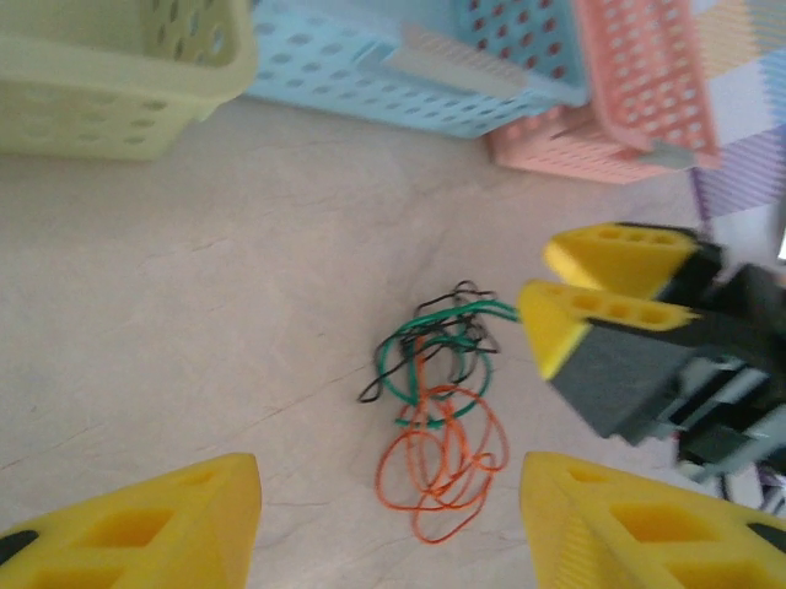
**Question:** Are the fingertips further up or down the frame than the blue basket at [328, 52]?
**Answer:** down

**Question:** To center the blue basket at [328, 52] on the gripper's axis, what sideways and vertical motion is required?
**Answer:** left 2.4 cm, then up 7.6 cm

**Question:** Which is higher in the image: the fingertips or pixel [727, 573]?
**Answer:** the fingertips

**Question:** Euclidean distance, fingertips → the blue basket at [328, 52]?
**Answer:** approximately 17.2 cm

